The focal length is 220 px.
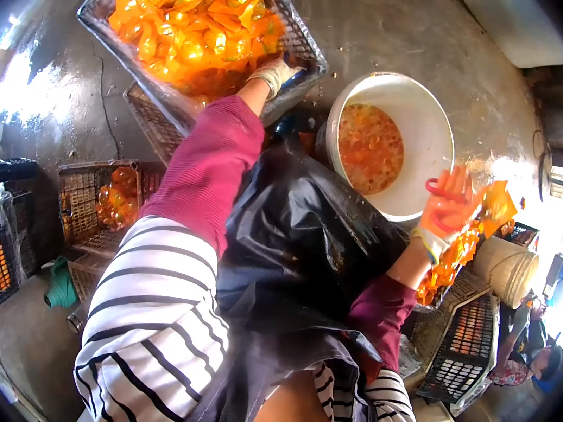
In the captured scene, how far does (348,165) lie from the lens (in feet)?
1.928

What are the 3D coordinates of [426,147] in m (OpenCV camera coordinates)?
(0.387, -0.167, 0.467)

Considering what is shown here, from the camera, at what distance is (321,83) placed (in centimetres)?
65.8

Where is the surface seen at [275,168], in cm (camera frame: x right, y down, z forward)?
(-0.8, -6.0, 30.2)

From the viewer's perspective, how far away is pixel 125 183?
624 millimetres

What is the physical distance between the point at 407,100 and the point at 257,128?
0.420 metres

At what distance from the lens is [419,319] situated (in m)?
0.869

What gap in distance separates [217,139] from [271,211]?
128 mm

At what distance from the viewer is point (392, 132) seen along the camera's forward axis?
0.566 metres

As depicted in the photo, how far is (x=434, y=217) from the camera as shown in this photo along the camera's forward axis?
0.295 metres

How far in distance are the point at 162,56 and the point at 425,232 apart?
563 mm

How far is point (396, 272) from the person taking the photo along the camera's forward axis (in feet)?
0.992

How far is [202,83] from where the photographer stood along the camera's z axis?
40.2 cm

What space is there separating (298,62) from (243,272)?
44.5 centimetres

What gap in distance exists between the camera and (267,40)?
0.375 m

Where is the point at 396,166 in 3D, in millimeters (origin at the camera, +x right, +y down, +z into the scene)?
(352, -136, 590)

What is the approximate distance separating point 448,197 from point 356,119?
0.357m
